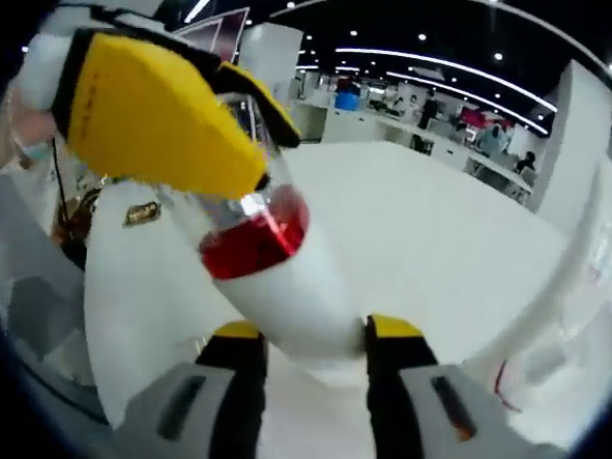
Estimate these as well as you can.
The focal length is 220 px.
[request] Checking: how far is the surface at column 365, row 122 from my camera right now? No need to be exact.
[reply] 8 feet
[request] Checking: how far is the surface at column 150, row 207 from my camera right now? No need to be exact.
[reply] 1 foot
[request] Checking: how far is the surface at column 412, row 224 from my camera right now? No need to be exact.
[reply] 1 foot
